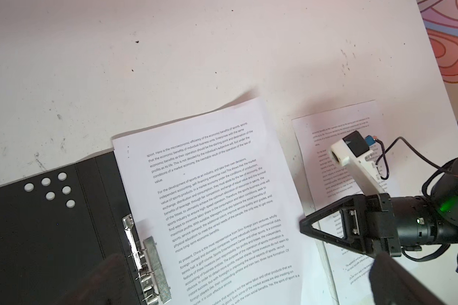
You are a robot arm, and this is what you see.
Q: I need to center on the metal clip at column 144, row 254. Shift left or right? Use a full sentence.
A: To line up with the metal clip at column 144, row 254, the gripper must shift left.
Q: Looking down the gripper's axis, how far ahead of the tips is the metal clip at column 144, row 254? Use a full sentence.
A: Looking down the gripper's axis, the fingertips are behind the metal clip at column 144, row 254 by 137 mm.
